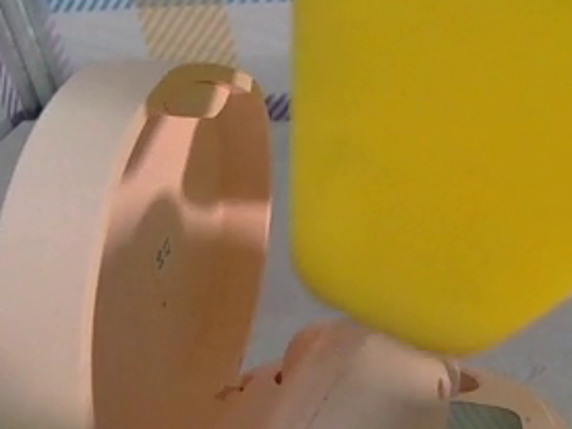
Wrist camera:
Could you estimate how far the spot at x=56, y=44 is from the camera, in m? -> About 0.808 meters.
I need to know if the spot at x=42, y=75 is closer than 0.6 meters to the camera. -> No.
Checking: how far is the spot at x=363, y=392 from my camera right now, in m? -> About 0.066 meters from the camera.
